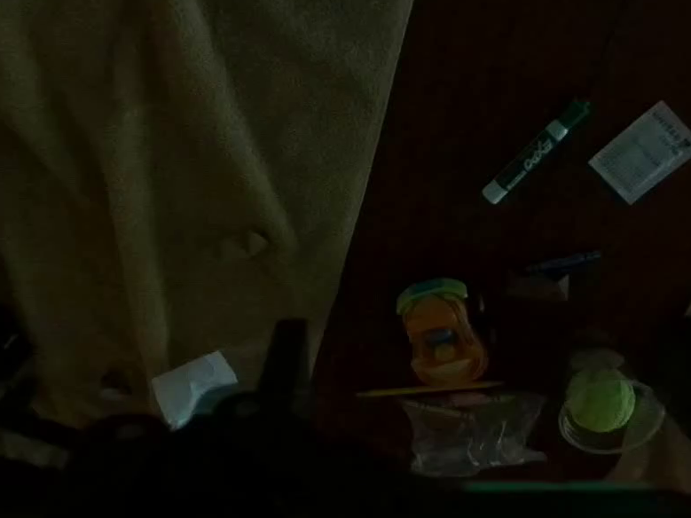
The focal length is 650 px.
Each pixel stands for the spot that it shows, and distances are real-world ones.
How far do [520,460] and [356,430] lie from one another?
0.646 ft

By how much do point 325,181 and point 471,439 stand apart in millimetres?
341

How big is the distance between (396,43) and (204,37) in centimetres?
16.3

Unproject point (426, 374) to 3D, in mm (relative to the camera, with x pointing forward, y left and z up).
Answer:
(660, -82, -118)

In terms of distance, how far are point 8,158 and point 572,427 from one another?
0.604 metres

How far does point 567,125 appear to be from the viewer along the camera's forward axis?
1.845 ft

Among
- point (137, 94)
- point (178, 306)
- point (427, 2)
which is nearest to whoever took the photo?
point (427, 2)

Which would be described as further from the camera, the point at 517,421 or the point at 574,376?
the point at 517,421

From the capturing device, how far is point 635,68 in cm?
54.4

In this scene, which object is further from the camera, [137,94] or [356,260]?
[356,260]

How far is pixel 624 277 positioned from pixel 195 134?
1.446ft

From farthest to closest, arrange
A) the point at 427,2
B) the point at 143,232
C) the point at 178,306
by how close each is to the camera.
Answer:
the point at 178,306
the point at 143,232
the point at 427,2

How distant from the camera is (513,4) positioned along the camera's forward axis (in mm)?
528

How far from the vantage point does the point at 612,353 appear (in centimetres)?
63.6

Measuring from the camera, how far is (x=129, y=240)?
648 millimetres

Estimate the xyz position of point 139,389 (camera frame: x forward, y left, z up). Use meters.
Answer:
(0.751, 0.235, -0.150)

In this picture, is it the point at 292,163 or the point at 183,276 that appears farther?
the point at 183,276

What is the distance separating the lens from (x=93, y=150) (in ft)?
2.054

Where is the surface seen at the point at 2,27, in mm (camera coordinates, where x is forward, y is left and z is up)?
(572, 297, 201)

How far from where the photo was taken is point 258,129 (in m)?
0.599

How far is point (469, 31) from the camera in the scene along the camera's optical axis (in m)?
0.542

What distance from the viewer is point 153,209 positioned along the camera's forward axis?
65.2cm

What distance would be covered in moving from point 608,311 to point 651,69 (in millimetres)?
250
